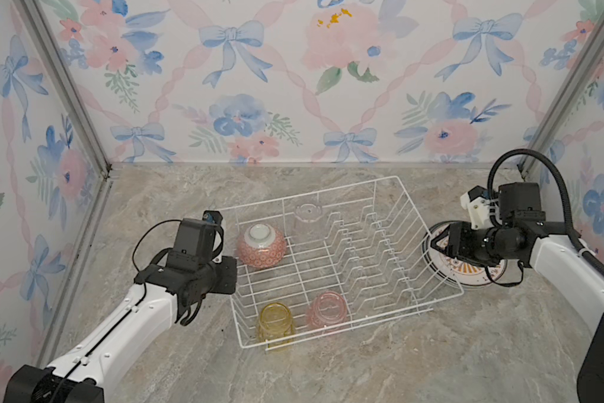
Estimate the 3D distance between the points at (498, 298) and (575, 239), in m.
0.409
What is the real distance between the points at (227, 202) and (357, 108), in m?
0.410
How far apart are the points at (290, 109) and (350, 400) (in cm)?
69.5
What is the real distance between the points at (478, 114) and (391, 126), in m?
0.220
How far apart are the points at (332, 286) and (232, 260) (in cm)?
28.3
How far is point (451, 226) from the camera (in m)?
0.837
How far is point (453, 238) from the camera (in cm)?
82.6
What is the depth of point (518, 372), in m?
0.876
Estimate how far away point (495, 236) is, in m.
0.765
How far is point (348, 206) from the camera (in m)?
1.146
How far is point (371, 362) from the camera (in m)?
0.889
